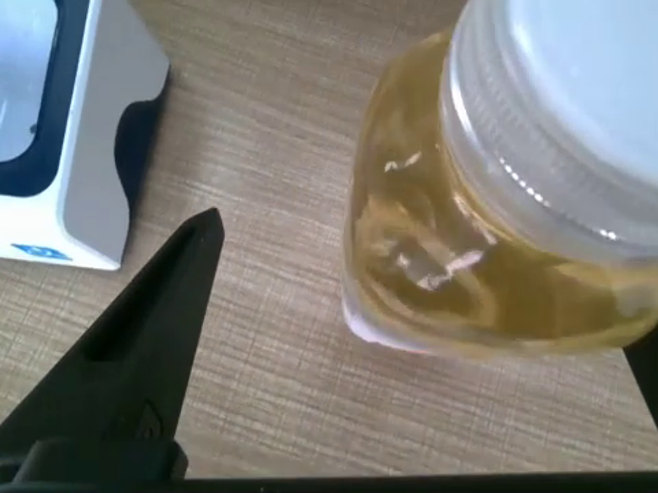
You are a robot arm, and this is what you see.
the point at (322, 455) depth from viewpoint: 18.4 centimetres
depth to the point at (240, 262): 20.3 centimetres
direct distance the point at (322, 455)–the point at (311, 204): 10.8 centimetres
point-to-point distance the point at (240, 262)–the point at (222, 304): 2.0 centimetres
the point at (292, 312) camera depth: 19.7 centimetres
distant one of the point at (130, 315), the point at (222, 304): the point at (222, 304)
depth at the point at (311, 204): 20.9 centimetres
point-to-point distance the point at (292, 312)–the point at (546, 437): 12.1 centimetres
